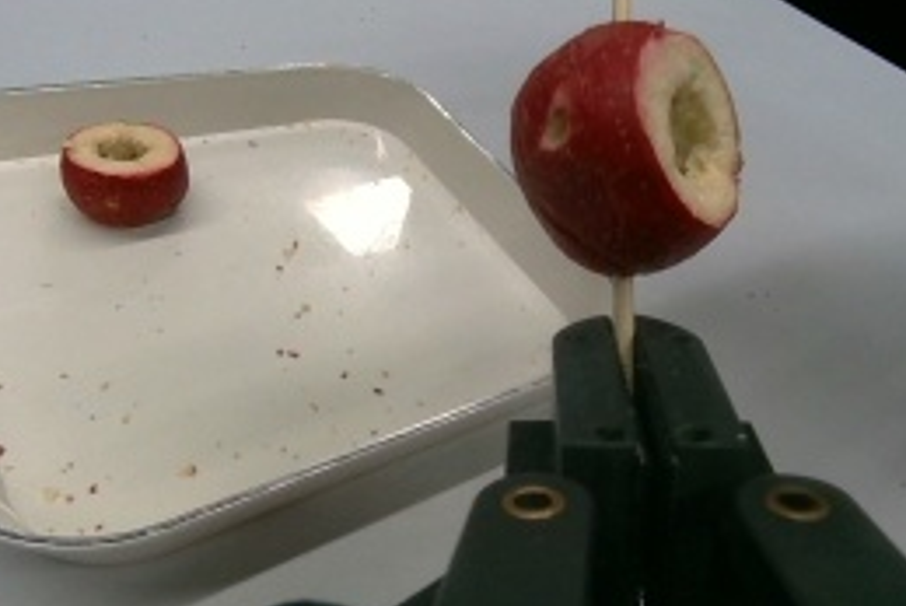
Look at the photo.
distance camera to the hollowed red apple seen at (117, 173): 18.6 centimetres
